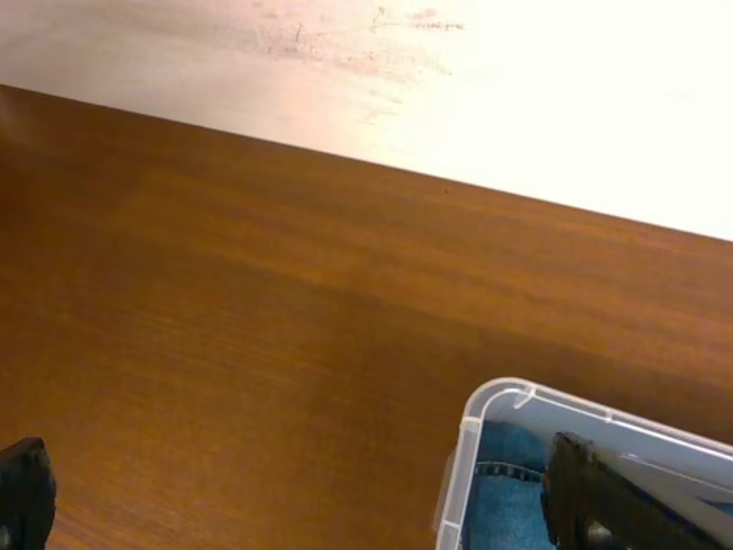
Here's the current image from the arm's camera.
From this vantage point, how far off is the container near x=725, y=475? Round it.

28 cm

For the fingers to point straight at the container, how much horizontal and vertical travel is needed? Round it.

24 cm right; 15 cm down

